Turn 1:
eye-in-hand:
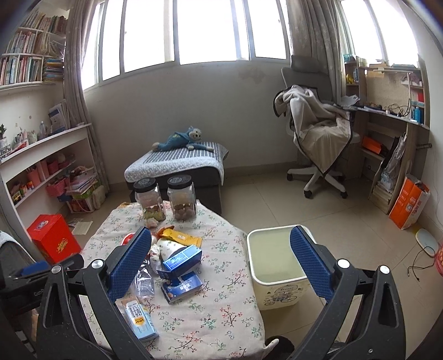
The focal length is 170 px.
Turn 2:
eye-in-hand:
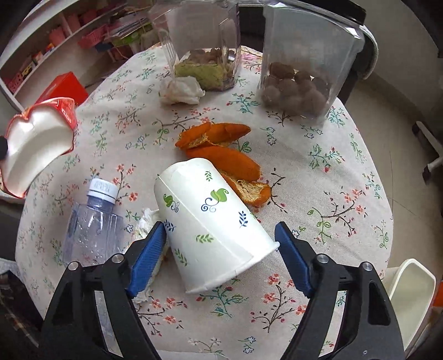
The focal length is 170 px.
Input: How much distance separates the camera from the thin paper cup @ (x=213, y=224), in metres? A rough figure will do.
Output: 0.09
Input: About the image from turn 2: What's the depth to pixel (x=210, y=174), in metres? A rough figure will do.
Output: 0.11
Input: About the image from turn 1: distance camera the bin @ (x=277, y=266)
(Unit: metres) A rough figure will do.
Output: 0.61
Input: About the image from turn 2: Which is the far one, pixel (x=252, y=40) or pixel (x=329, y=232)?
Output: pixel (x=252, y=40)
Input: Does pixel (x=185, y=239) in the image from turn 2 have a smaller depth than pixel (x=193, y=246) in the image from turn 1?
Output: Yes.
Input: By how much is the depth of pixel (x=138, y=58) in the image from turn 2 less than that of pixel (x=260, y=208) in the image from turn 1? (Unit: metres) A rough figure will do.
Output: 0.84
